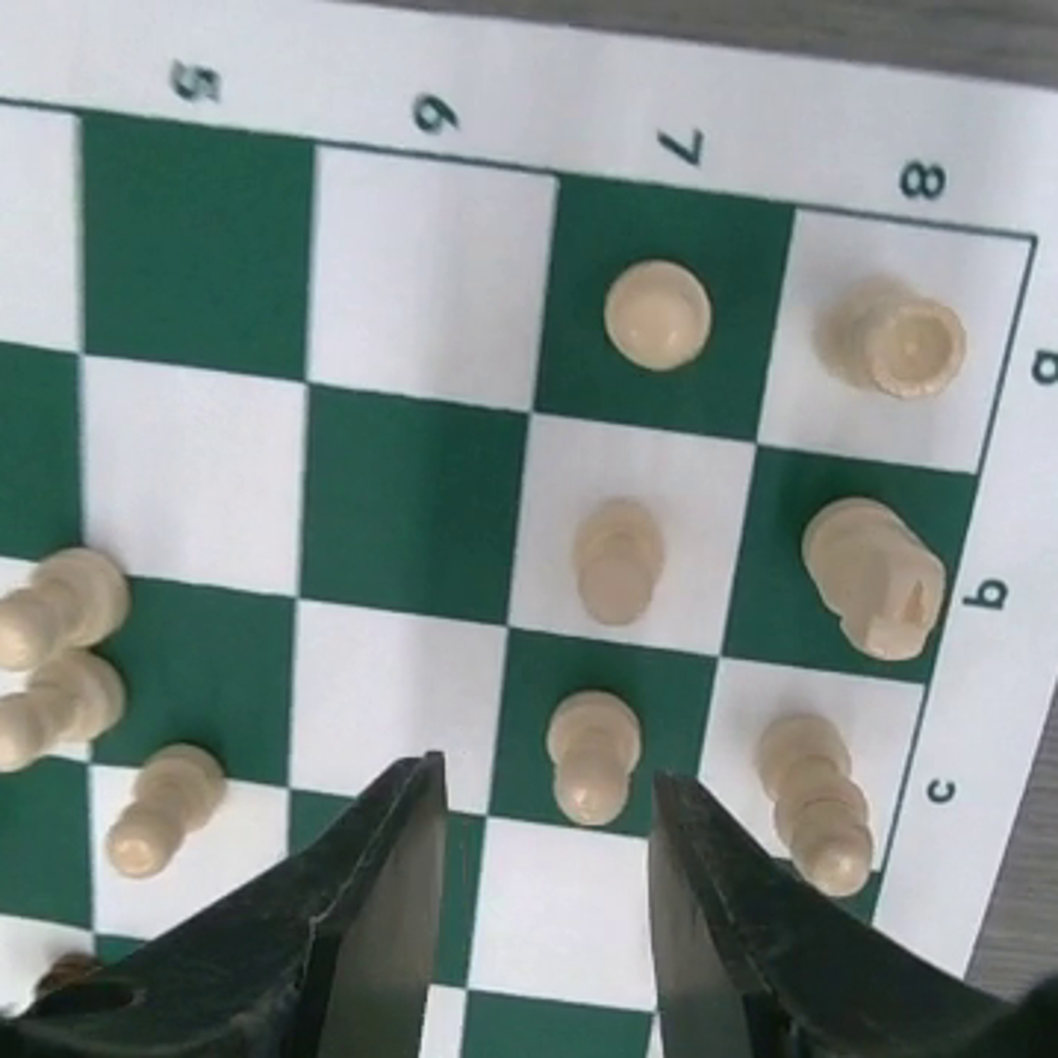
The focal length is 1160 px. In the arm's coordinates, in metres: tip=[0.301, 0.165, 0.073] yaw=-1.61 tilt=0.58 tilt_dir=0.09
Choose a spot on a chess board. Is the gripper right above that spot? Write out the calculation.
Chess board: pixel (16, 263)
Where the gripper would land: (572, 669)
Offset right in the picture ≈ -0.090 m
Offset up in the picture ≈ 0.068 m
Picture right, in the arm's axes = (cos(yaw), sin(yaw)) = (cos(-1.61), sin(-1.61)) = (-0.039, -0.999)
Picture up, in the arm's axes = (-sin(yaw), cos(yaw)) = (0.999, -0.039)
Move = offset right * picture right + offset up * picture up = -0.090 * (-0.039, -0.999) + 0.068 * (0.999, -0.039) = (0.071, 0.087) m
New position = tip + move = (0.301, 0.165) + (0.071, 0.087) = (0.372, 0.252) m
Distance to move = sqrt(0.071^2 + 0.087^2) = 0.112 m
Lined up (within 0.02 m)? 0.112 >= 0.02, so no
